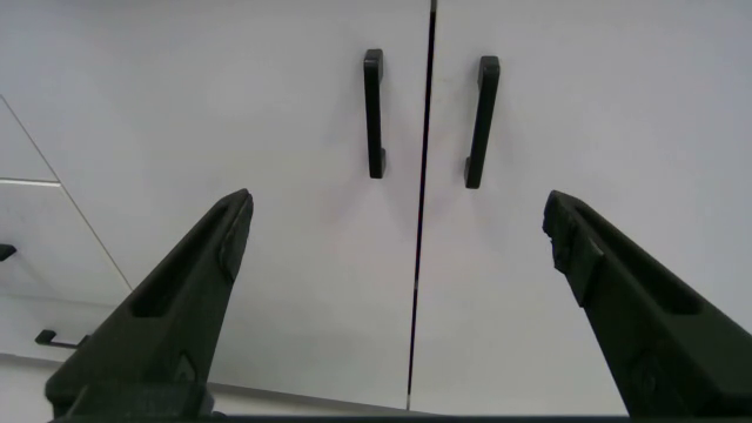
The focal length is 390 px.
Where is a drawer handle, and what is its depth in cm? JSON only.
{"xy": [489, 72], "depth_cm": 23.3}
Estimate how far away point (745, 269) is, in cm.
31.5
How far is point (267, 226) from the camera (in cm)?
37.3
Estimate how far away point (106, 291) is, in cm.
51.7
